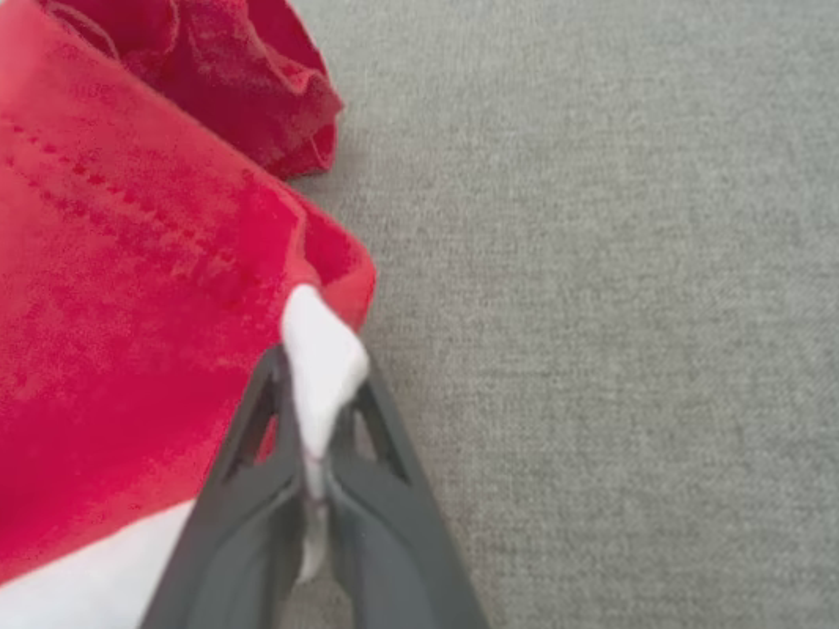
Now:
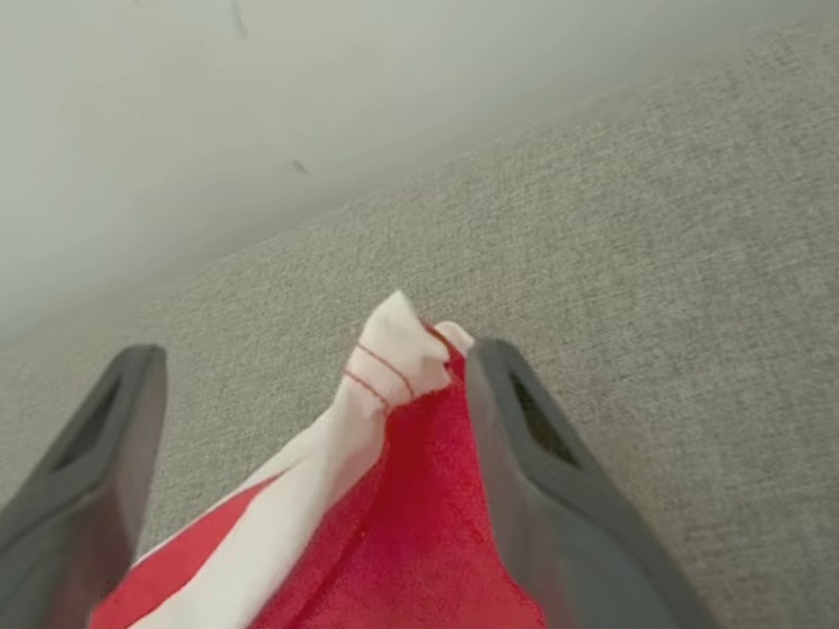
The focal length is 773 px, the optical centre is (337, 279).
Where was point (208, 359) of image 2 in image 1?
out of view
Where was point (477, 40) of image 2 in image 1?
out of view
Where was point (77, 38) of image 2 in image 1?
out of view
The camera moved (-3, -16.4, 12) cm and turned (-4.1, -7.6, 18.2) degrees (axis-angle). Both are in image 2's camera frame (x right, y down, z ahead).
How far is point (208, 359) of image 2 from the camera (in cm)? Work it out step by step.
Same point in image 1: out of view, so can't triangulate
Estimated depth: about 23.1 cm
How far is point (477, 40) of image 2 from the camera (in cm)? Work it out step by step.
Same point in image 1: out of view, so can't triangulate
Estimated depth: about 35.4 cm
